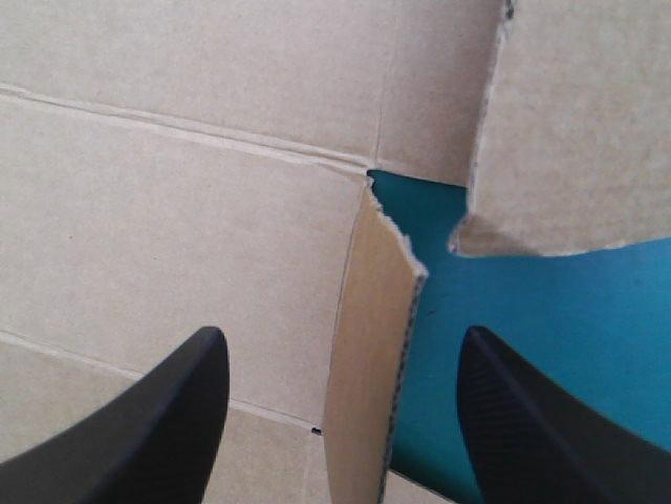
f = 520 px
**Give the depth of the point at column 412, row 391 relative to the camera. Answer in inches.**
Approx. 7 in.

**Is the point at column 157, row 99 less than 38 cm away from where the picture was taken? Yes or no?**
Yes.

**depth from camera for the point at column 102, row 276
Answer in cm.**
Approx. 21 cm.

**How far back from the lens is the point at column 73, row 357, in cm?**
Approx. 22 cm.

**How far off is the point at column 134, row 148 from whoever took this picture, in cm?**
Approx. 19 cm.

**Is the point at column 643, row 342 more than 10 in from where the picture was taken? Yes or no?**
No.

